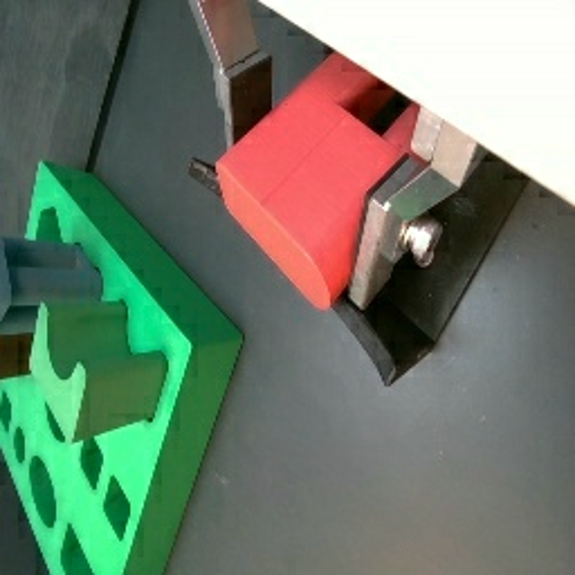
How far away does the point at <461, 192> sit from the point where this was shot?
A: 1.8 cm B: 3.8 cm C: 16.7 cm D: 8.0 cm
C: 16.7 cm

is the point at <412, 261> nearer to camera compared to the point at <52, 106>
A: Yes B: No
A: Yes

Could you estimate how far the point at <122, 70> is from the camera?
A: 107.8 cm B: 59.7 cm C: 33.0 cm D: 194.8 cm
C: 33.0 cm

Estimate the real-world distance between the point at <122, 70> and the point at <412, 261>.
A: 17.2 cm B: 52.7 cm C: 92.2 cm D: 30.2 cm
D: 30.2 cm

